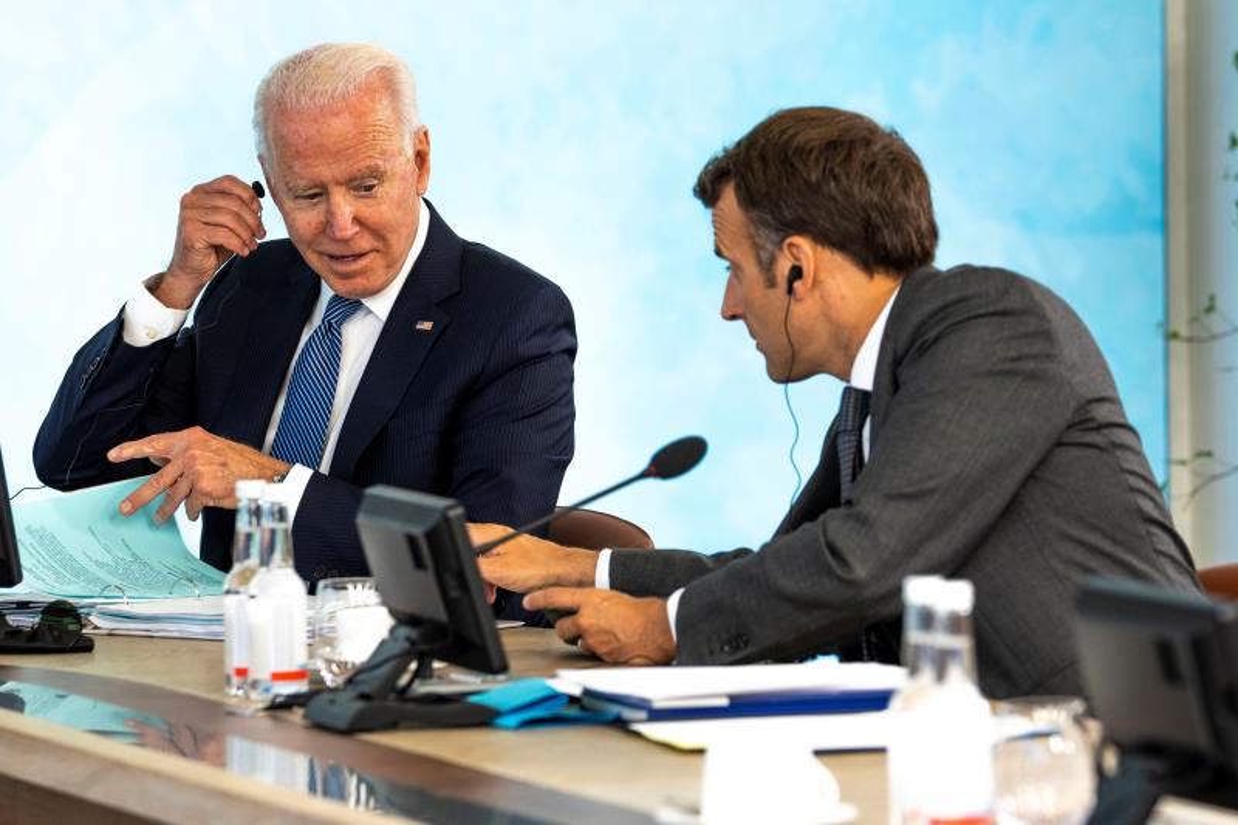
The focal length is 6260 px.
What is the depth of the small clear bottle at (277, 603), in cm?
518.0
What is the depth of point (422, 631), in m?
5.093
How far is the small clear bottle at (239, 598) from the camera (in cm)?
519.0
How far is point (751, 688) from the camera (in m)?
5.093
